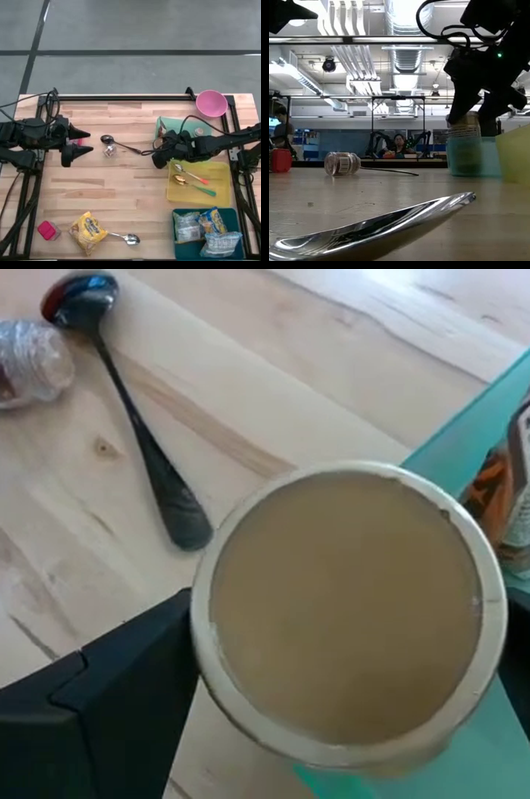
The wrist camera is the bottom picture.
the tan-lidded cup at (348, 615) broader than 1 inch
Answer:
yes
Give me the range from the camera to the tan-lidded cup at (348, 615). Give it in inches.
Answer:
Somewhere near 3.6 inches.
